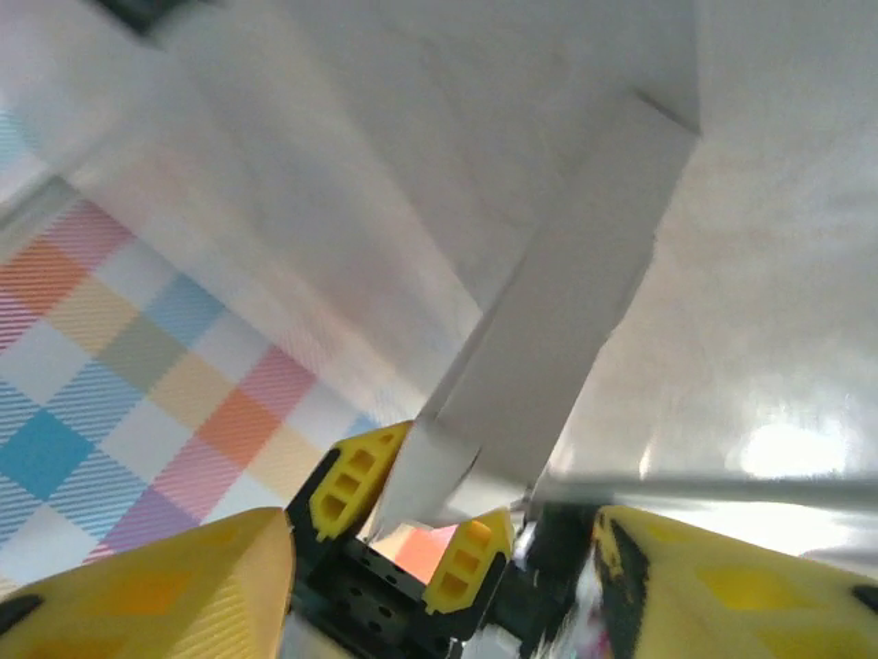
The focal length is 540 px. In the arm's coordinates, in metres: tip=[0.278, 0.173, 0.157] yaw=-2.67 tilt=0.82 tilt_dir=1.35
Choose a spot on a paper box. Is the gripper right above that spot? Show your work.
Paper box: at (576, 316)
Spot straight below the gripper: (732, 74)
Offset right in the image ≈ -0.003 m
Offset up in the image ≈ -0.025 m
Image right, in the arm's axes = (cos(yaw), sin(yaw)) = (cos(-2.67), sin(-2.67)) = (-0.891, -0.454)
Image up, in the arm's axes = (-sin(yaw), cos(yaw)) = (0.454, -0.891)
Move = offset right × image right + offset up × image up = -0.003 × (-0.891, -0.454) + (-0.025) × (0.454, -0.891) = (-0.009, 0.024) m
Target = tip + move = (0.278, 0.173) + (-0.009, 0.024) = (0.269, 0.197) m
Length of the move = √((-0.009)² + 0.024²) = 0.026 m
Lined up (within 0.02 m)? 0.026 ≥ 0.02, so no
